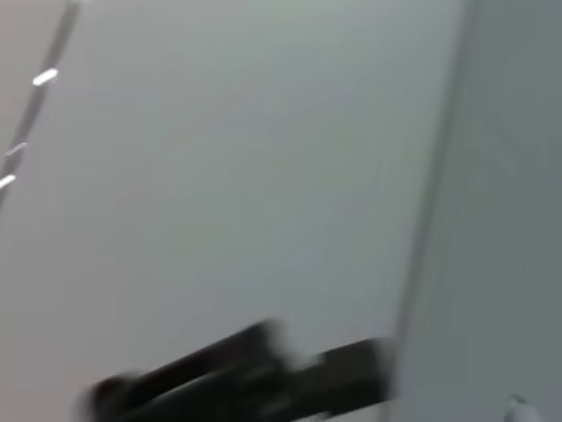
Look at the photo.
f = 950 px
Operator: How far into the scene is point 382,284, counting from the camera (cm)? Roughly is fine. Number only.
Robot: 85
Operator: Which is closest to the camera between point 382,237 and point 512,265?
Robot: point 512,265
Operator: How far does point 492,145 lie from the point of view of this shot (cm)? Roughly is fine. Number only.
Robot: 80
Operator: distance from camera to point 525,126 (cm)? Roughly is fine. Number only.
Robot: 77
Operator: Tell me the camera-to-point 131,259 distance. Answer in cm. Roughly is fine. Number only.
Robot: 76
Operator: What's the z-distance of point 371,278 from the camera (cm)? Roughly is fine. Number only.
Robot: 85
